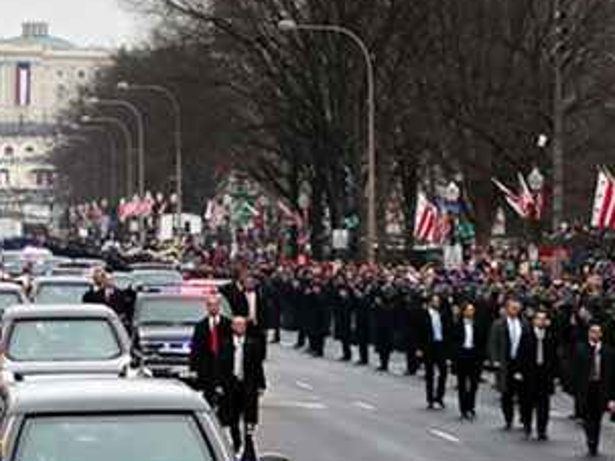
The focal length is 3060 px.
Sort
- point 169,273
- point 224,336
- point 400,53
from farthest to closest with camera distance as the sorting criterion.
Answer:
1. point 400,53
2. point 169,273
3. point 224,336

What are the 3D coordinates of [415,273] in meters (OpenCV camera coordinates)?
(1.96, 0.78, 55.69)

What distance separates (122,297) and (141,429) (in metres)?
34.4

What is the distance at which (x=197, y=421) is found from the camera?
1712 cm

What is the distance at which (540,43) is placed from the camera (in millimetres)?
77290

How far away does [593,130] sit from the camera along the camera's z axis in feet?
257

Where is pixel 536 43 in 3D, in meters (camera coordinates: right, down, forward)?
(5.82, -4.74, 77.54)

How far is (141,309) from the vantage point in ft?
142

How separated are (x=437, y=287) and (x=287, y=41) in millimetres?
34034

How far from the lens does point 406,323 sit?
4904 cm

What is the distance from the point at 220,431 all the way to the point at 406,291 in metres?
33.0

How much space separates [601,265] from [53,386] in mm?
42427

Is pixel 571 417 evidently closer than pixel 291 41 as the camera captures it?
Yes

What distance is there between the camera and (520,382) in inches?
1377

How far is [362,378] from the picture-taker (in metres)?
47.7

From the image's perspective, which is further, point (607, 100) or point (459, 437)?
point (607, 100)

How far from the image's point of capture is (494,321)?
40.2 metres

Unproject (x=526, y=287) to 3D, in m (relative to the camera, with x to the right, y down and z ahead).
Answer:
(3.22, 0.83, 44.85)

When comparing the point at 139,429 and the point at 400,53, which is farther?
the point at 400,53

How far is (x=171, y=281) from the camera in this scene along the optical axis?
58.9 metres

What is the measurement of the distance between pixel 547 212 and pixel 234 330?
4657 cm

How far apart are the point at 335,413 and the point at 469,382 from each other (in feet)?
5.64

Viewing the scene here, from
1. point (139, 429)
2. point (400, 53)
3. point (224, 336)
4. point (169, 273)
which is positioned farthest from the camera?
point (400, 53)
